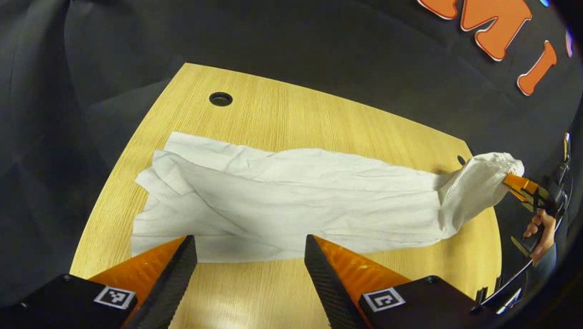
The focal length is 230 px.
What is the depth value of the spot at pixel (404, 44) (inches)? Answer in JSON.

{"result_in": 17.6}

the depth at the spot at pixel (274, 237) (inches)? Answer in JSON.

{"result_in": 14.1}

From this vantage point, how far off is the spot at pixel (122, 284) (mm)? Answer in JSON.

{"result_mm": 70}

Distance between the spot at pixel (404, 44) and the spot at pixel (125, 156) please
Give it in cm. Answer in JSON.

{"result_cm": 68.8}

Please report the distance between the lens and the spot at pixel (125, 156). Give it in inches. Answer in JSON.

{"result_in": 13.8}

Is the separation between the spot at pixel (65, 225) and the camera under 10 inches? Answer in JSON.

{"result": false}

